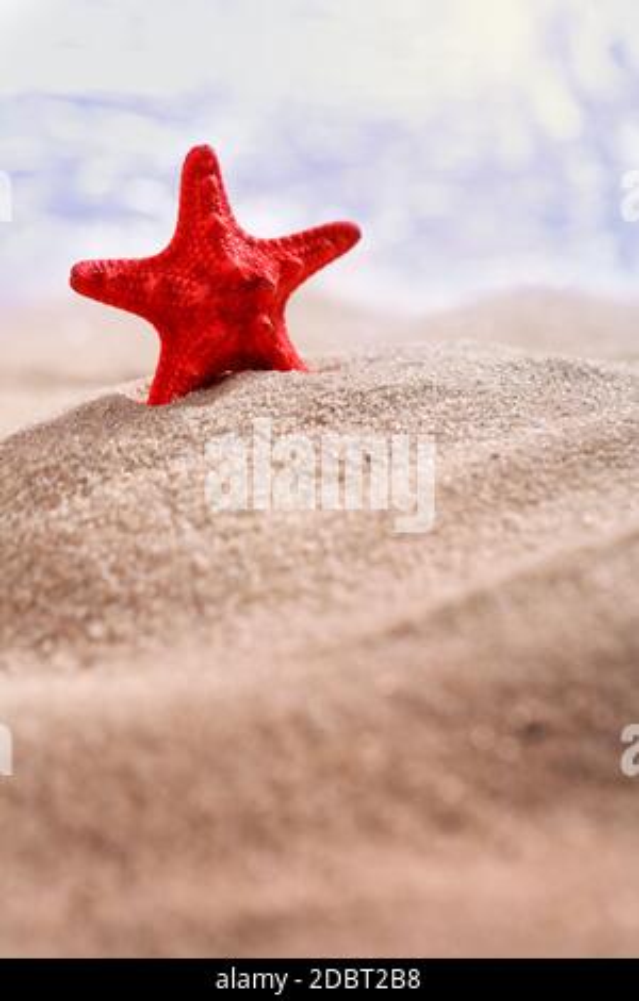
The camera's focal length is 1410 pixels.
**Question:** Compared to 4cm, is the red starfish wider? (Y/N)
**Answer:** Y

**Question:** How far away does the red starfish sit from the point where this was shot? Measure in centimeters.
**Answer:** 30.5

